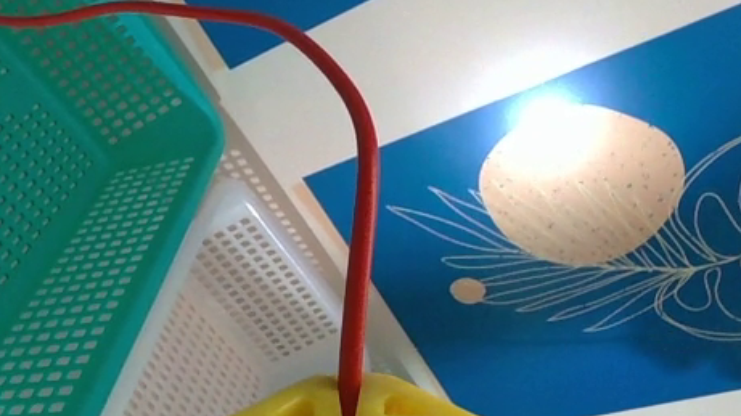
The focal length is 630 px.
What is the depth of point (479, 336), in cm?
68.0
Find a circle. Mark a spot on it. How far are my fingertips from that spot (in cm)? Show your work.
Where the fingertips would meet: at (350, 410), depth: about 9.4 cm
Circle: at (581, 183), depth: about 55.9 cm
Ahead = object depth - fingertip depth = 55.9 - 9.4 = 46.5 cm
Right of the fingertips: about 21.2 cm
Down from the fingertips: about -2.8 cm
Total distance = sqrt(ahead^2 + right^2 + down^2) = sqrt(46.5^2 + 21.2^2 + (-2.8)^2) = 51.2 cm
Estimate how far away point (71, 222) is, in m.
0.497
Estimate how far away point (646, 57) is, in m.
0.489
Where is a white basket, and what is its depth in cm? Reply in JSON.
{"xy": [251, 328], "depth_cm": 62.7}
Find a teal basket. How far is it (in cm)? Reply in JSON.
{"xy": [20, 172], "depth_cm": 47.1}
